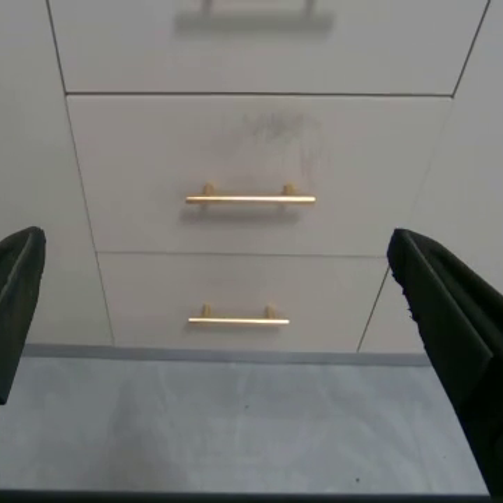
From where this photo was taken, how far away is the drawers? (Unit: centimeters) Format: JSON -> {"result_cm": 53.0}
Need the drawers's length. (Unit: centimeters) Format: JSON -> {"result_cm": 39.3}
